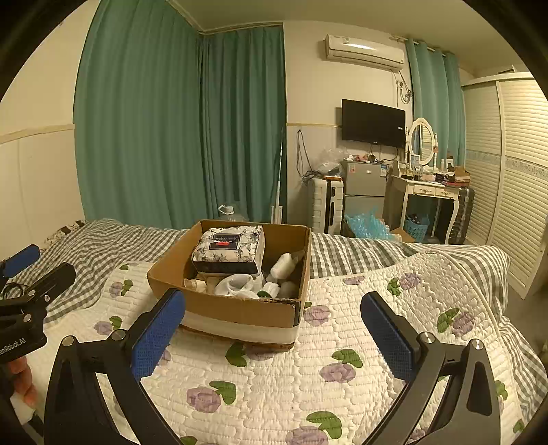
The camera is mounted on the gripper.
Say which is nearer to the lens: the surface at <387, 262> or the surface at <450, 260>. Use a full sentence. Out of the surface at <387, 262> and the surface at <450, 260>, closest to the camera is the surface at <450, 260>.
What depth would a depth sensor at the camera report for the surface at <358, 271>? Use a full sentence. The surface at <358, 271> is at a depth of 42.3cm.
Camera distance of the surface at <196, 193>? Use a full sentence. From the lens, the surface at <196, 193> is about 204.4cm away.
